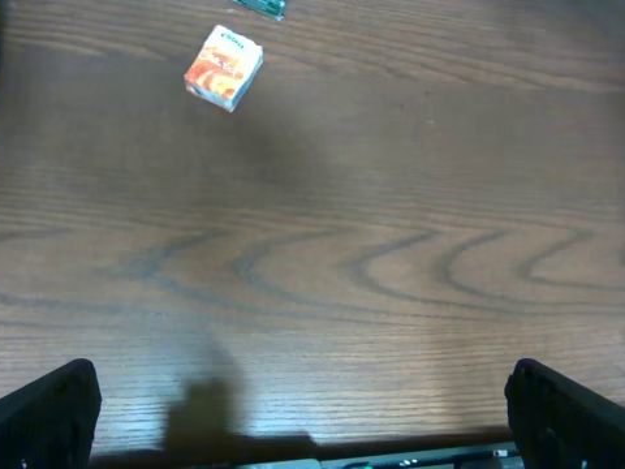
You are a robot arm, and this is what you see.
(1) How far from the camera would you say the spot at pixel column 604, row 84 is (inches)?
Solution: Depth: 21.8in.
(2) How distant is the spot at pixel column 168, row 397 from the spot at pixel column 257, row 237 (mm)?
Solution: Estimated: 166mm.
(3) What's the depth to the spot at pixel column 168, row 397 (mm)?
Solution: Looks like 368mm.
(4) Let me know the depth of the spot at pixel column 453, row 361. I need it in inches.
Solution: The depth is 17.0in.
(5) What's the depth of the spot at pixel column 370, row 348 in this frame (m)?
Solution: About 0.416m from the camera.
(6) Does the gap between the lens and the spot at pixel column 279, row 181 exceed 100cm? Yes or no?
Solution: no
